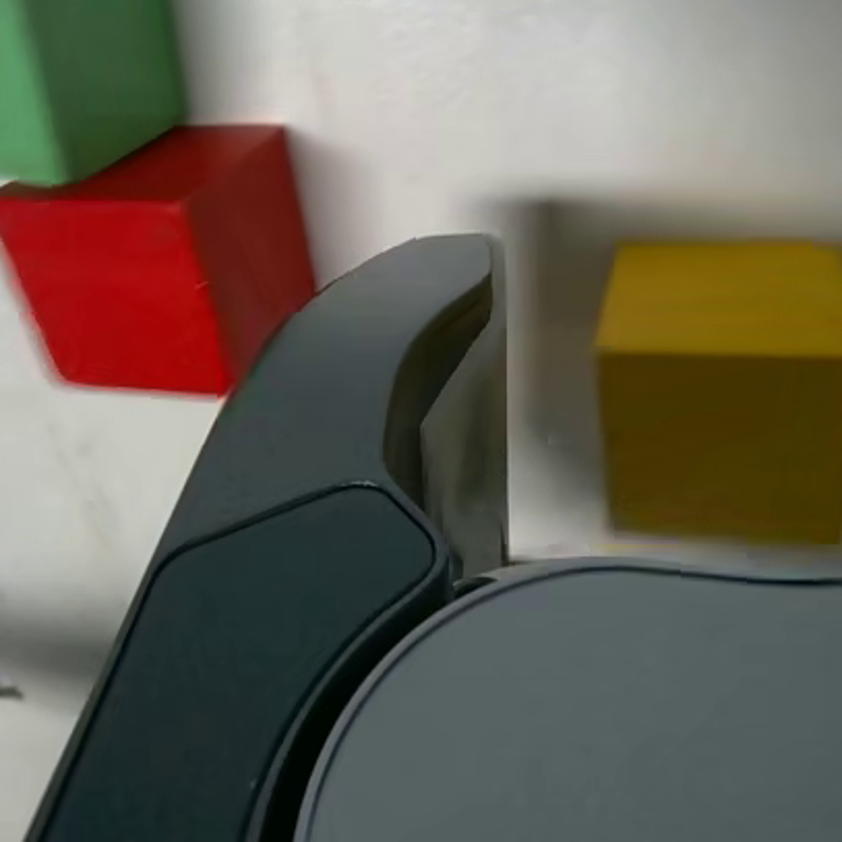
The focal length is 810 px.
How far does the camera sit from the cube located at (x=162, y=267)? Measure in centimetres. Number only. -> 14.1
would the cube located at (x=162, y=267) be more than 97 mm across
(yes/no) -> No.
